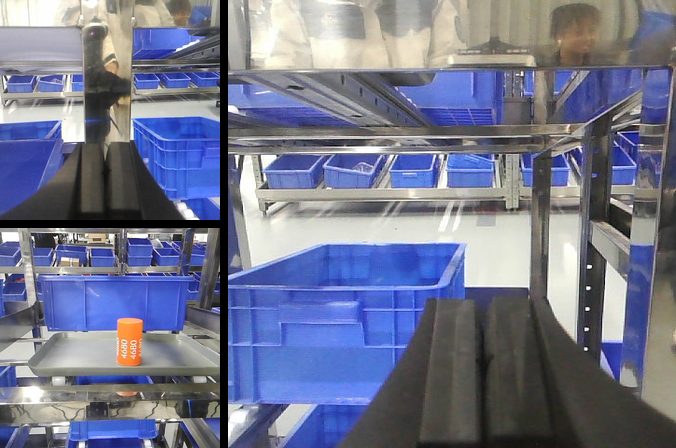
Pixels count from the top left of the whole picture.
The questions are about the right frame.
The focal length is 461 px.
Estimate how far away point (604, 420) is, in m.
0.076
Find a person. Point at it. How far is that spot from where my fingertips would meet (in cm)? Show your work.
Where the fingertips would meet: at (484, 324), depth ≈ 12.0 cm
Person: at (573, 33), depth ≈ 19.9 cm
Forward = object depth - fingertip depth = 19.9 - 12.0 = 7.9 cm
Right of the fingertips ≈ 3.8 cm
Down from the fingertips ≈ -10.6 cm
Straight-line distance = √(forward² + right² + down²) = √(7.9² + 3.8² + (-10.6)²) = 13.8 cm
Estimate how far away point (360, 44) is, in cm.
19.3
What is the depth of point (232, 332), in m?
0.608
